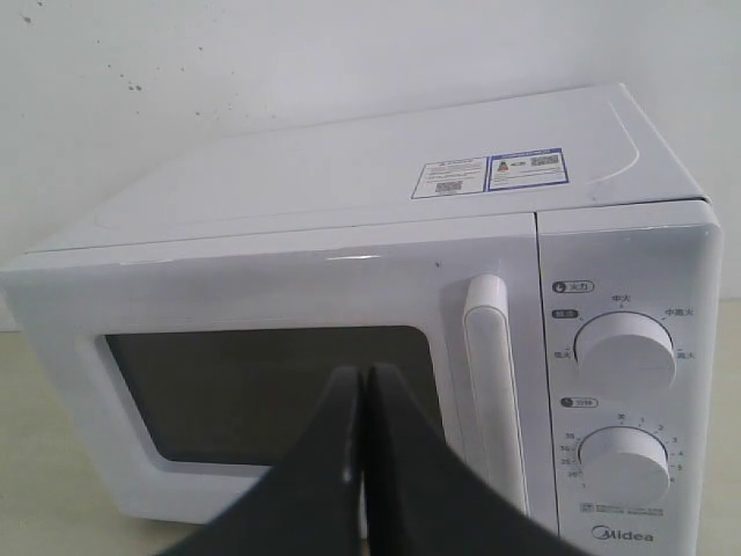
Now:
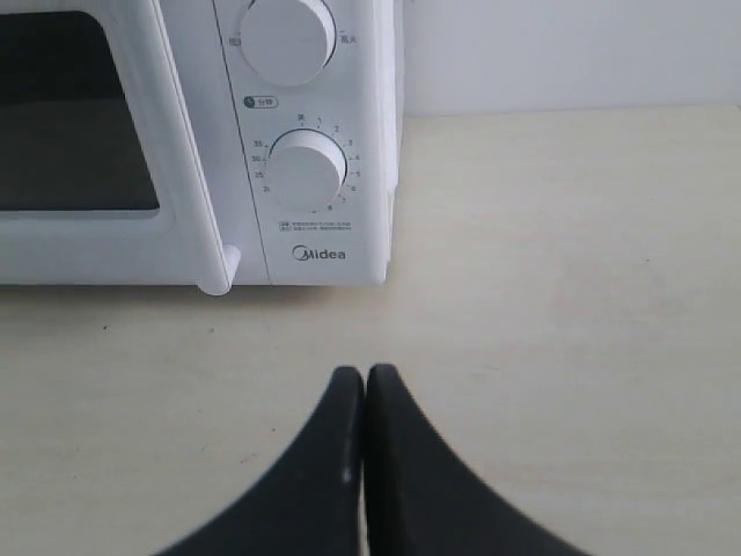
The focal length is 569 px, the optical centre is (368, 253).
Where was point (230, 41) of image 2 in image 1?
[556, 354]
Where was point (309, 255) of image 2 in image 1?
[610, 535]
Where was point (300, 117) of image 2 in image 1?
[620, 416]
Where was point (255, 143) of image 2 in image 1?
[566, 435]
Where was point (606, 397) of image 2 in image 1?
out of view
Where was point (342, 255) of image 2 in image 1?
[649, 538]
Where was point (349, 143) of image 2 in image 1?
[673, 440]
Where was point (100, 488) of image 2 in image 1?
out of view
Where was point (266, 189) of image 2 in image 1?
[571, 474]
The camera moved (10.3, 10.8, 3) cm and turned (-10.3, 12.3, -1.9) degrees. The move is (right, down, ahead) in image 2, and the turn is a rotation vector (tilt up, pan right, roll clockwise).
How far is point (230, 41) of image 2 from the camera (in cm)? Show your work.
Match in image 1: (556, 354)
Lens distortion: small
Without the rotation = (556, 354) rotated by (10.3, -12.3, 1.9) degrees = (424, 252)
Shift in y = 252 - 41 = 211 px
Pixels from centre = 252 - 253 = -1 px
Depth = (focal length * move down - pixels from centre * move ahead) / shift = (569 * 10.8 - (-1) * 3) / 211 = (6145.2 - (-3)) / 211 = 6148.2 / 211 = 29.1 cm
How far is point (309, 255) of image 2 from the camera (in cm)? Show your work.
Match in image 1: (610, 535)
Lens distortion: small
Without the rotation = (610, 535) rotated by (10.3, -12.3, 1.9) degrees = (458, 409)
Shift in y = 409 - 255 = 154 px
Pixels from centre = 409 - 253 = 156 px
Depth = (focal length * move down - pixels from centre * move ahead) / shift = (569 * 10.8 - 156 * 3) / 154 = (6145.2 - 468) / 154 = 5677.2 / 154 = 36.9 cm
